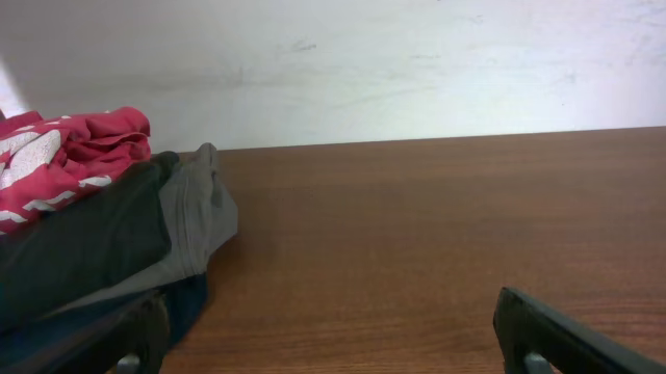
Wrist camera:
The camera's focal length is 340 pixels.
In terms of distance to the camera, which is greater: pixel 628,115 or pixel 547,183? pixel 628,115
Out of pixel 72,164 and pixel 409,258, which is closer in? pixel 72,164
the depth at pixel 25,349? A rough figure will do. 24 cm
